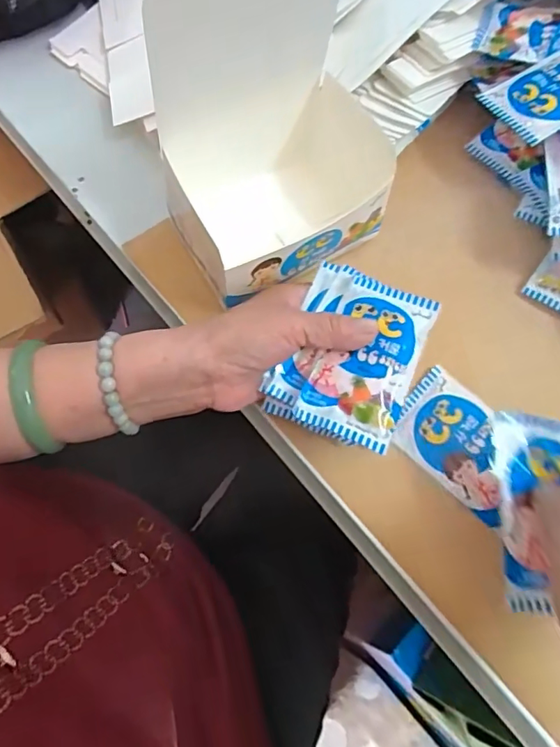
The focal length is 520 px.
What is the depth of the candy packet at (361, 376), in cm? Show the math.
Opposite edges: (378, 281), (317, 434)
True size ≈ 10.7 cm
Size in the image = √((378 - 317)² + (434 - 281)²) = 165 px
Distance = focal length × true size / size in the image = 520 × 10.7 / 165 = 33.7 cm
